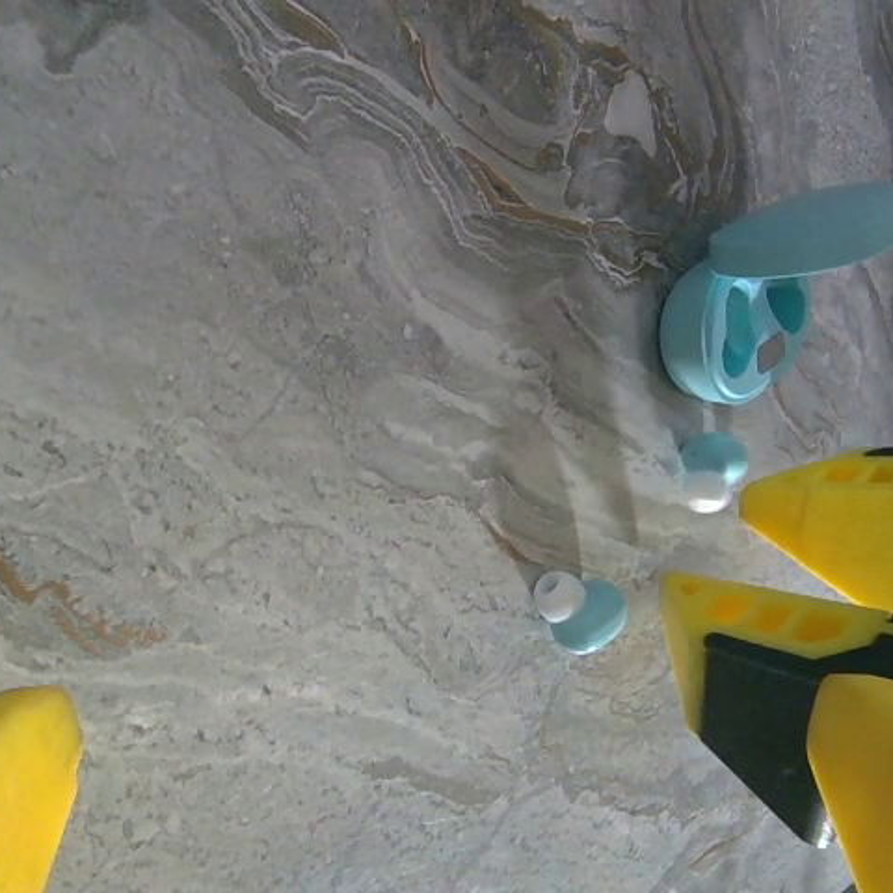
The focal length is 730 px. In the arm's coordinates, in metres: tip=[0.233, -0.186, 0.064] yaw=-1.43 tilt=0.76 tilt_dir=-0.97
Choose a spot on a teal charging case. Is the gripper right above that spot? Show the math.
Teal charging case: pixel (737, 311)
Where the gripper would land: (252, 610)
Offset right in the image ~ 0.132 m
Offset up in the image ~ 0.056 m
Image right, in the arm's axes = (cos(yaw), sin(yaw)) = (cos(-1.43), sin(-1.43)) = (0.140, -0.990)
Image up, in the arm's axes = (-sin(yaw), cos(yaw)) = (0.990, 0.140)
Move = offset right * image right + offset up * image up = 0.132 * (0.140, -0.990) + 0.056 * (0.990, 0.140) = (0.074, -0.123) m
Target = tip + move = (0.233, -0.186) + (0.074, -0.123) = (0.307, -0.309) m
Distance to move = sqrt(0.074**2 + (-0.123)**2) = 0.144 m
Lined up (within 0.02 m)? 0.144 >= 0.02, so no
